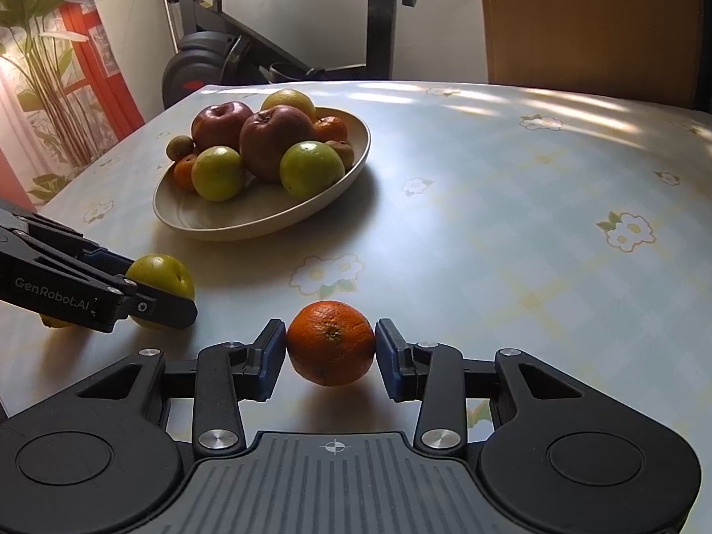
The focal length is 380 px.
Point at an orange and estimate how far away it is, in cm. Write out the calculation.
Location: (330, 342)
Endpoints: (330, 300), (330, 386)
Size in the image = 386 − 300 = 86 px
Physical size ≈ 3.3 cm
Distance = focal length × physical size / size in the image = 380 × 3.3 / 86 = 14.6 cm
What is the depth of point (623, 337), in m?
0.148
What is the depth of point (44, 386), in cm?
20.3
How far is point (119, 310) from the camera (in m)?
0.155
